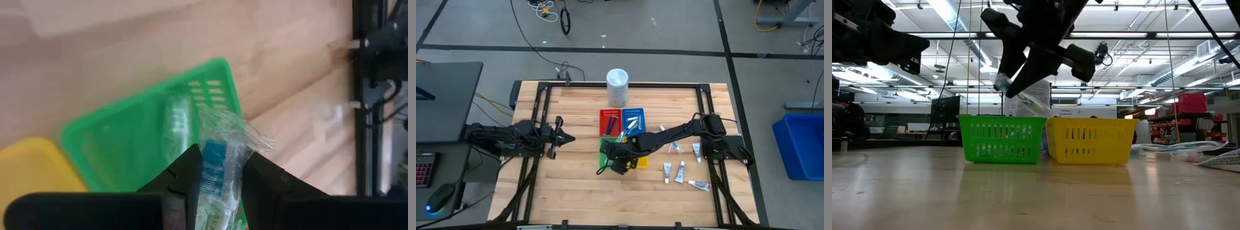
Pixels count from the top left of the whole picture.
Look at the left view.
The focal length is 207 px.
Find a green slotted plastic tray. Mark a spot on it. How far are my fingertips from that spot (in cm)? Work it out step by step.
Where the fingertips would meet: at (222, 152), depth ≈ 10.9 cm
Green slotted plastic tray: at (127, 150), depth ≈ 17.7 cm
Ahead = object depth - fingertip depth = 17.7 - 10.9 = 6.8 cm
Right of the fingertips ≈ -7.4 cm
Down from the fingertips ≈ 1.0 cm
Distance = √(ahead² + right² + down²) = √(6.8² + (-7.4)² + 1.0²) = 10.1 cm
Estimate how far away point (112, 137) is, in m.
0.17
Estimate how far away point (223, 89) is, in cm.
16.0
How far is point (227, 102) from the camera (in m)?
0.17
